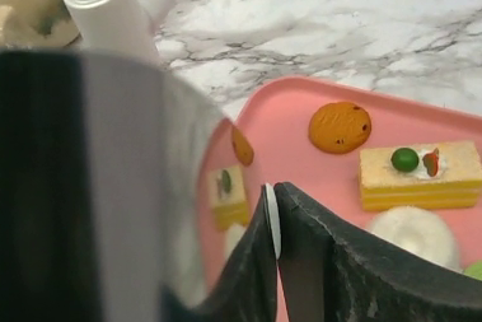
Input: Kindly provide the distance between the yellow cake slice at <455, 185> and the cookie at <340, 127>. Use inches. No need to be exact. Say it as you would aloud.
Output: Three inches.
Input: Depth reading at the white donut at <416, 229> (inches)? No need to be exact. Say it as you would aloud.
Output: Eleven inches.
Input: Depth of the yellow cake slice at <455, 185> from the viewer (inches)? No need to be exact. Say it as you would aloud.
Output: Eleven inches.
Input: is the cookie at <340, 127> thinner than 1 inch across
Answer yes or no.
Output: No.
